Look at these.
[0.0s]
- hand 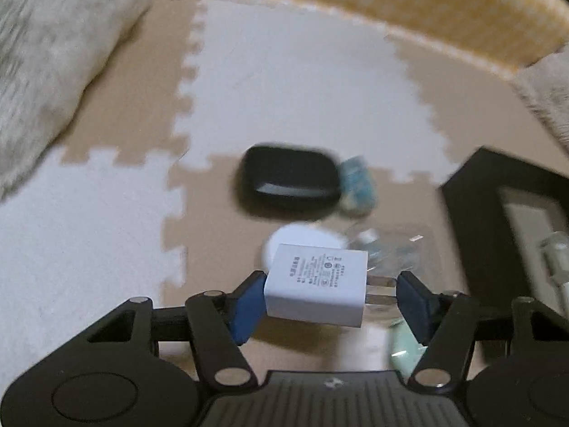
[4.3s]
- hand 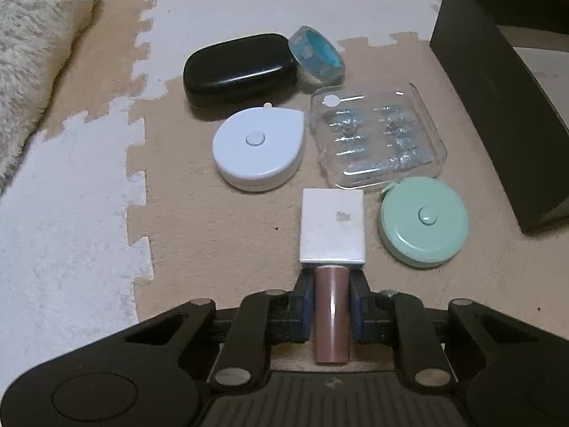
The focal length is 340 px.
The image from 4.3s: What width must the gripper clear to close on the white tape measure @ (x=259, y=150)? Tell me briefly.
Around 5.3 centimetres across.
